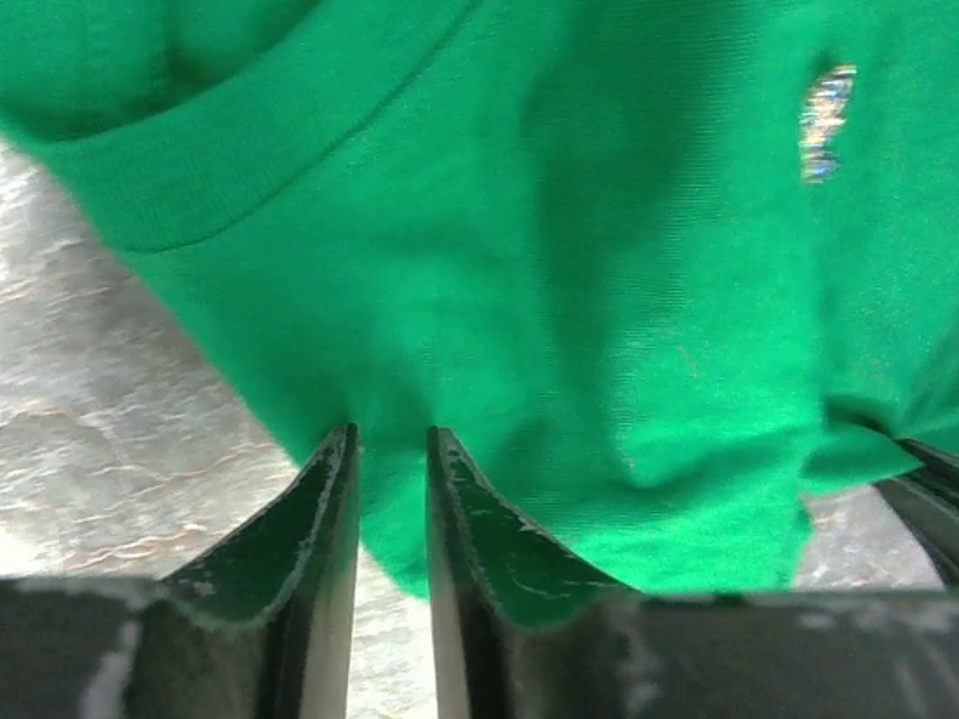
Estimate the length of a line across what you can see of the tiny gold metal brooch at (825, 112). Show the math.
Actual size: about 2.2 cm
Edge pixels: (812, 181), (834, 68)
Size in the image = sqrt((834 - 812)^2 + (181 - 68)^2) = 115 px
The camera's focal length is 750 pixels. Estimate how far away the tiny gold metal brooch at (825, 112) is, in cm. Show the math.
Distance = focal length * actual size / size in the image = 750 * 2.2 / 115 = 14.3 cm
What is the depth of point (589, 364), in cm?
14.2
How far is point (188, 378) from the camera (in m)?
0.138
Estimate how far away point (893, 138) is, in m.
0.160
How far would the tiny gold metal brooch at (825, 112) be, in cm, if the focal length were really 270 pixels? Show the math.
Distance = focal length * actual size / size in the image = 270 * 2.2 / 115 = 5.2 cm
